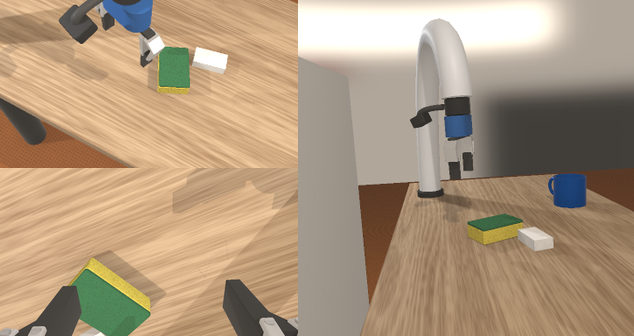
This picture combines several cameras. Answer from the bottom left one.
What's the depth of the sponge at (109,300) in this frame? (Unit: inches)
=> Approx. 10.2 in
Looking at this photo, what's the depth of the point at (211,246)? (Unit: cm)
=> Approx. 27.0 cm
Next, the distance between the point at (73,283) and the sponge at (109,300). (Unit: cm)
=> Approx. 4.9 cm
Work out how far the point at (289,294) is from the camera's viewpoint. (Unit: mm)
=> Approx. 303 mm
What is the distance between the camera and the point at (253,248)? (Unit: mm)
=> Approx. 271 mm
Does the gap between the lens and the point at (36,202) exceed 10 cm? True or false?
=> True
